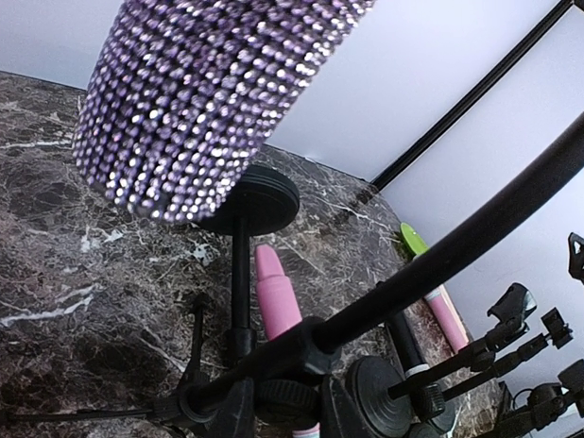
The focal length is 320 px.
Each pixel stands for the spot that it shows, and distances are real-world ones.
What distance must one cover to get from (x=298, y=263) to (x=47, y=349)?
0.307m

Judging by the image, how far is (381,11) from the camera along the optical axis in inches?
18.88

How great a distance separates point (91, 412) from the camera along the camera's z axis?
0.149m

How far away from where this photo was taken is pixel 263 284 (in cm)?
26.6

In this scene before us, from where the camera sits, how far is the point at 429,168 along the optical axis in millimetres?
930

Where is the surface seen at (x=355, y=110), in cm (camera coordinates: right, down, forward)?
(14.2, -23.9, 68.2)

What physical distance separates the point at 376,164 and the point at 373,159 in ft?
0.129

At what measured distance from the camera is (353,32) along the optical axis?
499 mm

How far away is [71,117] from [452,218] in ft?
3.040

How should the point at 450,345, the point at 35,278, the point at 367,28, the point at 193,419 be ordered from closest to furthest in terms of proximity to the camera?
the point at 193,419 < the point at 35,278 < the point at 367,28 < the point at 450,345

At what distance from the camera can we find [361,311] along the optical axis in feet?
0.300

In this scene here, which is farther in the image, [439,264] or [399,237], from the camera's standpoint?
[399,237]

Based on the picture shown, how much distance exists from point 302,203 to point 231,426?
0.481m

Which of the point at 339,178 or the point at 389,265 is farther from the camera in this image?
the point at 339,178

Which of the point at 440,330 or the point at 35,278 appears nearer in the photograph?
the point at 35,278

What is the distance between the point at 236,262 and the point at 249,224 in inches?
1.88

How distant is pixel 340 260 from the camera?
0.500 metres

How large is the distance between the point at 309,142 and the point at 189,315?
0.527 m

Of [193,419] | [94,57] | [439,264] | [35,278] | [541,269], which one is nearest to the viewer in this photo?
[439,264]

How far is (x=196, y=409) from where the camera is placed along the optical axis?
0.451 feet

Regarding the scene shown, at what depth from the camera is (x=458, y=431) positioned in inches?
15.76

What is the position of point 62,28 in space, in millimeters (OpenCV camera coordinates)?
(-275, -233, 276)

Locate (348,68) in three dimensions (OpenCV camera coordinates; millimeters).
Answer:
(109, -287, 568)
